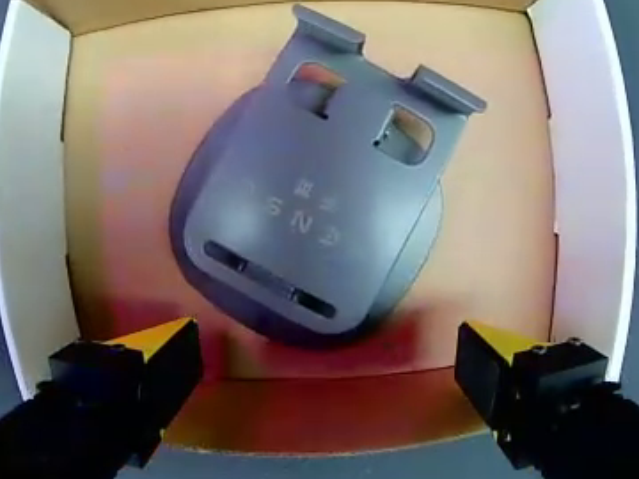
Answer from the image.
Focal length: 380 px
[request] At what distance from the camera does point 366,103 appear (m)?
[reply] 0.096
[request] Along the viewing direction, how far away is the box floor at pixel 503,203 (m)?
[reply] 0.117
[request] Measured from the camera, is the grey metal phone stand at pixel 311,210 farther than point 75,279? (Y/N)
[reply] N
[request] If I'm looking through this camera, how far away is point 229,224 (m)?
[reply] 0.101
[request] What distance is point 300,252 from the camera at (m)?
[reply] 0.102
[request] Give me the range from the camera to point 338,78. In m, please.
[reply] 0.108
[request] Point 370,320 — depth (m)?
[reply] 0.121
